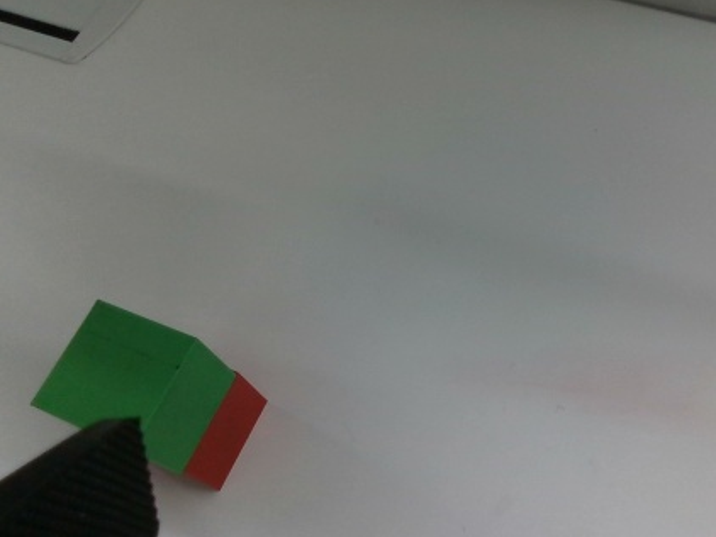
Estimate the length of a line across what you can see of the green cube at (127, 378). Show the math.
True span ~ 6.8 cm
Endpoints: (66, 349), (210, 417)
Apparent span = sqrt((210 - 66)**2 + (417 - 349)**2) = 159 px
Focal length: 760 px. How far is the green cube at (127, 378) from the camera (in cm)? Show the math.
Depth = focal length * true span / apparent span = 760 * 6.8 / 159 = 32.5 cm
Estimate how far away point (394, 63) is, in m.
0.508
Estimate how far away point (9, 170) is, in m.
0.491
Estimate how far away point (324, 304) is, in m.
0.432
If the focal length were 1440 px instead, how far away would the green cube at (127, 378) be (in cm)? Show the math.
Depth = focal length * true span / apparent span = 1440 * 6.8 / 159 = 61.6 cm
